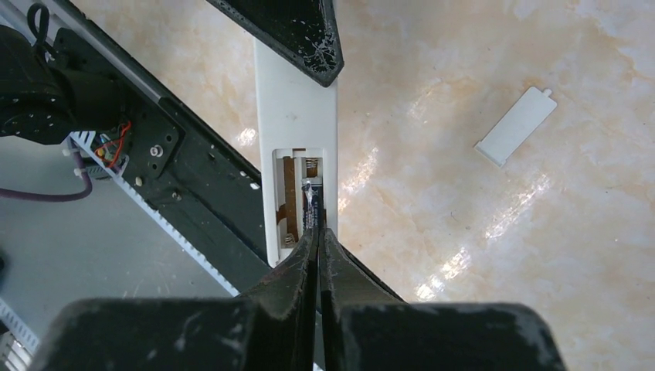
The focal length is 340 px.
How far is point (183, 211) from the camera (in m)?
0.379
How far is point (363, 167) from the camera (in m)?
0.308
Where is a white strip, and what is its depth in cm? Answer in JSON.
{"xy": [535, 106], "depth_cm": 25.4}
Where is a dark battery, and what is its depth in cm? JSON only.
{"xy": [312, 183], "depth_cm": 15.8}
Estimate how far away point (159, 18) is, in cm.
34.6
